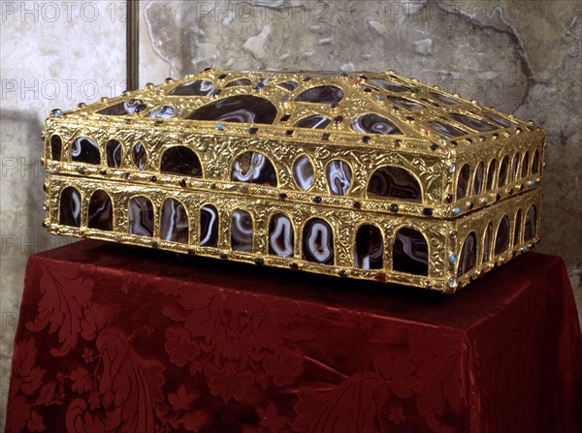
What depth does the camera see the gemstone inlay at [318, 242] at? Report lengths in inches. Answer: 46.2in
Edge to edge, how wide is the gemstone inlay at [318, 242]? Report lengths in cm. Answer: 2.8cm
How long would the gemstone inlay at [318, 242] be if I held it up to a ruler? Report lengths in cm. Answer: 4.3cm
